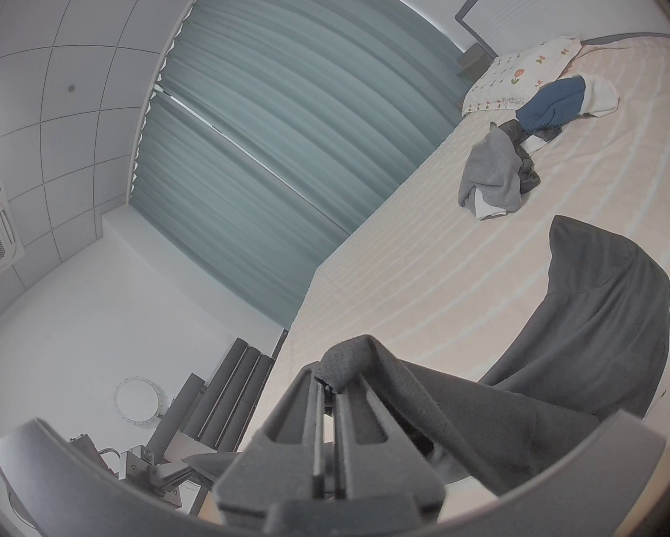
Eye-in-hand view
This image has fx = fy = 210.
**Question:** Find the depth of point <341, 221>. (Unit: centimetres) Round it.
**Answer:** ~178 centimetres.

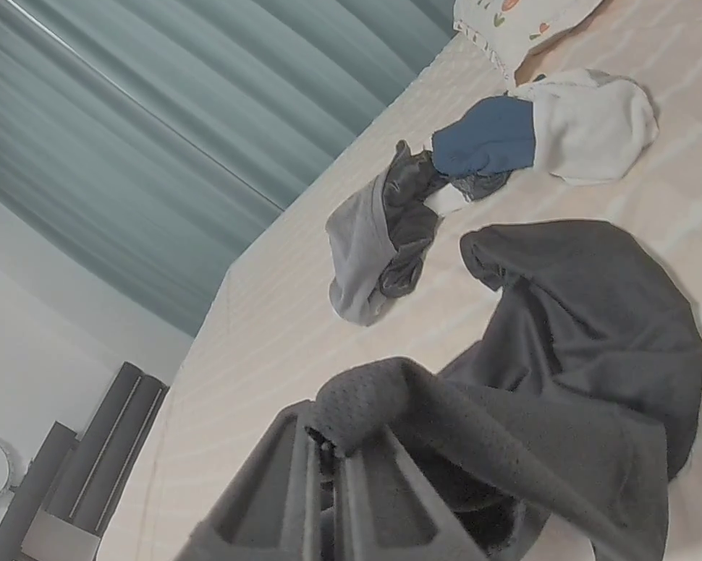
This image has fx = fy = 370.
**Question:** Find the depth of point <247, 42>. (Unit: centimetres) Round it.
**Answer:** ~136 centimetres.

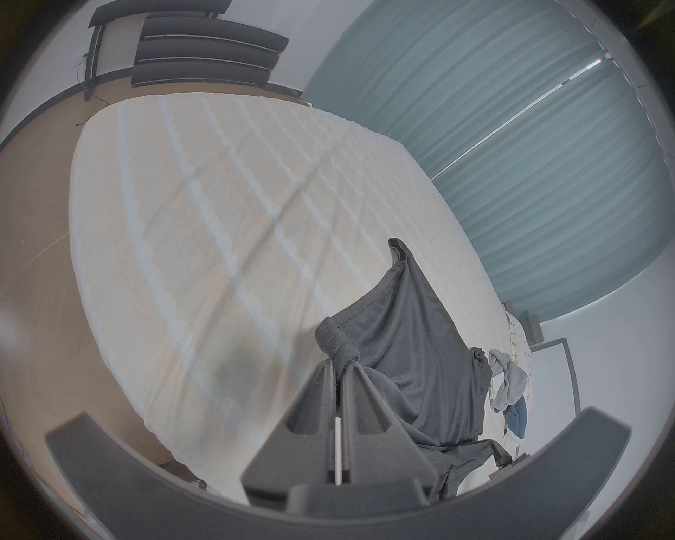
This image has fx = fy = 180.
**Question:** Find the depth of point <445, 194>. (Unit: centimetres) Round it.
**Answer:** ~127 centimetres.

